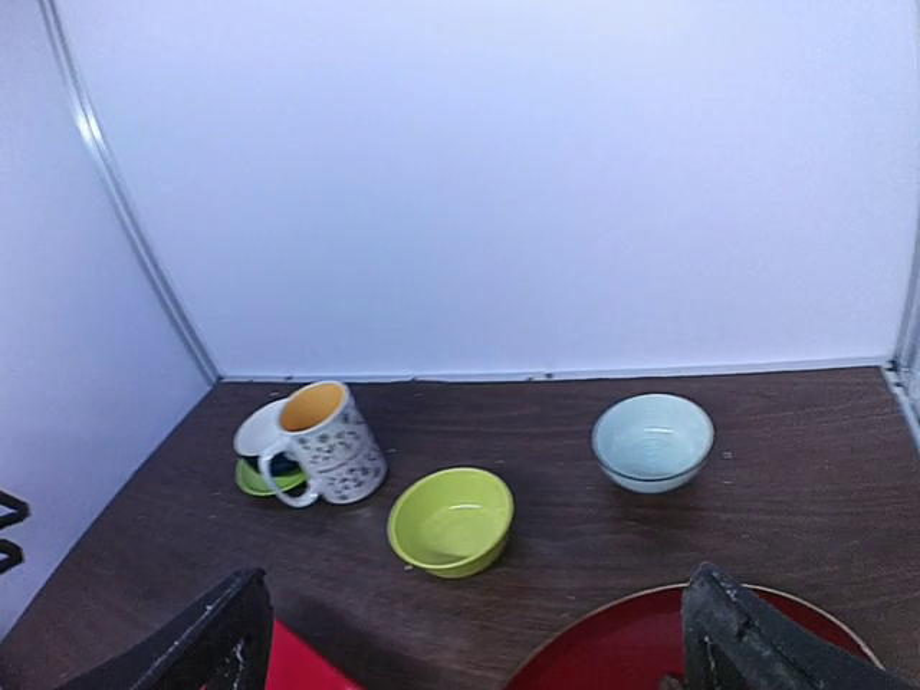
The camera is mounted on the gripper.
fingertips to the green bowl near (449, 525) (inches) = 15.1
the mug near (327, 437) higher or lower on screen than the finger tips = higher
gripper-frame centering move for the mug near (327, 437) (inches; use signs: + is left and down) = (5.7, 7.5)
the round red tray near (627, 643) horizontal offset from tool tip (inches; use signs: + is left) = -4.8
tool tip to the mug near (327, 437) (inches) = 16.2
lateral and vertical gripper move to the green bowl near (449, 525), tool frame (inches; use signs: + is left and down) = (0.8, 10.2)
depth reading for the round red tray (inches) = 12.3
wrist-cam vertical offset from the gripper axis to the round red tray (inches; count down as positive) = 9.9
